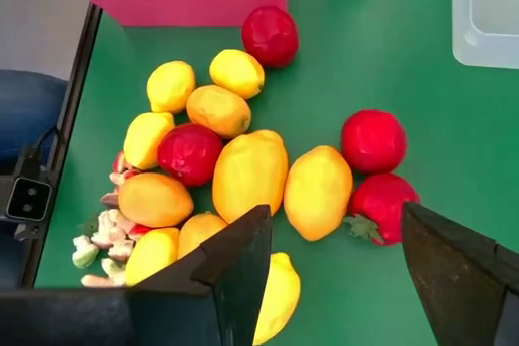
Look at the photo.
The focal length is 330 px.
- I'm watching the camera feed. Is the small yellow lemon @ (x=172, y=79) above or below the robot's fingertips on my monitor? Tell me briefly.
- In the picture, the small yellow lemon @ (x=172, y=79) is above the robot's fingertips.
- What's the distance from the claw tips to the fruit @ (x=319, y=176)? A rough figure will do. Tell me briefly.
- Right now, the fruit @ (x=319, y=176) is 21cm from the gripper tips.
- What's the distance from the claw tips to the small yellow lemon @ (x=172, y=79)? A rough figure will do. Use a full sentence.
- Right now, the small yellow lemon @ (x=172, y=79) is 34cm from the gripper tips.
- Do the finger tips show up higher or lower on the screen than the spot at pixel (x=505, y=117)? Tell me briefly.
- The finger tips are lower in the photo.
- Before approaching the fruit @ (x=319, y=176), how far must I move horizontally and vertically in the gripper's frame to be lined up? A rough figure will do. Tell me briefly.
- Shift 1cm to the right and 6cm down.
